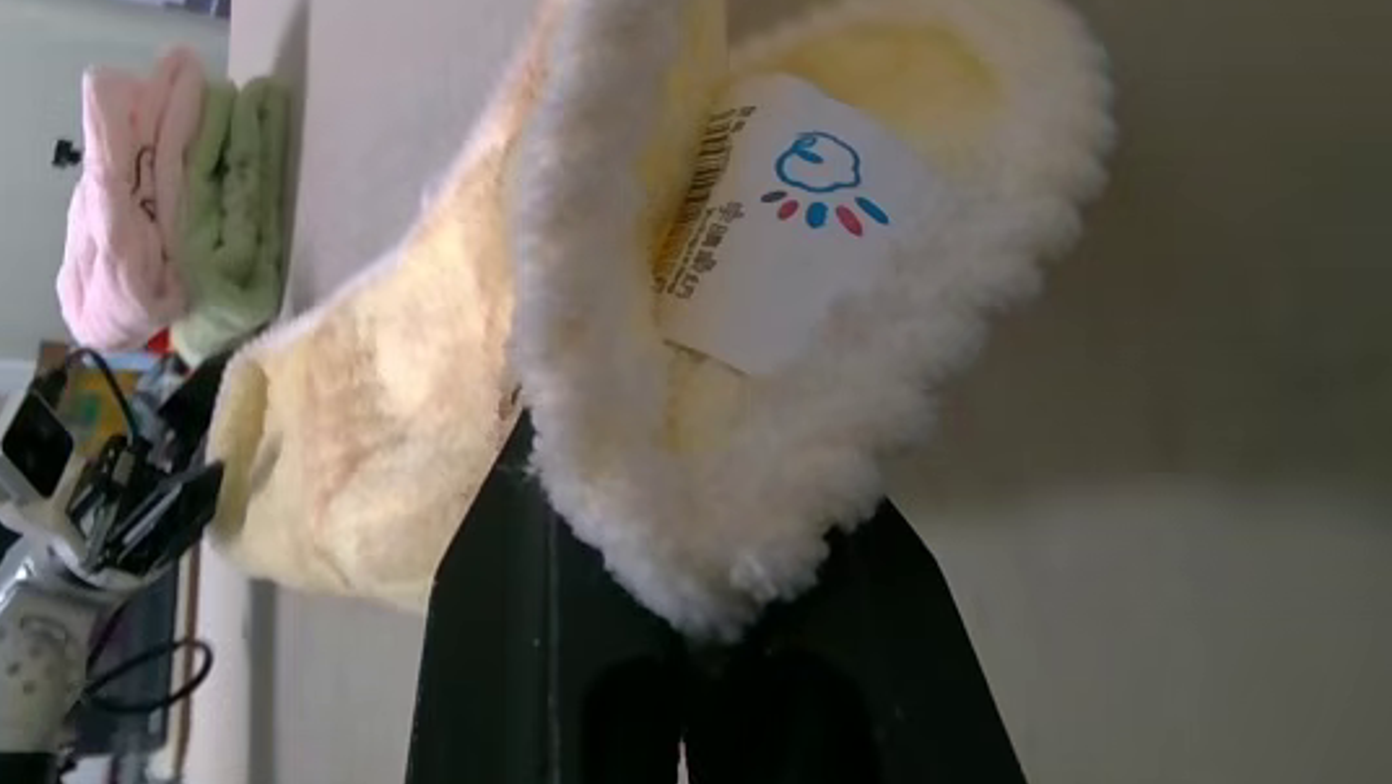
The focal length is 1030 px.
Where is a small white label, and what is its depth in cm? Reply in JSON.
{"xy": [803, 198], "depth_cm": 8.1}
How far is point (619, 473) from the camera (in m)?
0.063
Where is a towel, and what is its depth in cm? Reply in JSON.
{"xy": [115, 284], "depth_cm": 52.2}
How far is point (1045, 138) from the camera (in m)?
0.089
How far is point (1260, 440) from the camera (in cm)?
9.5
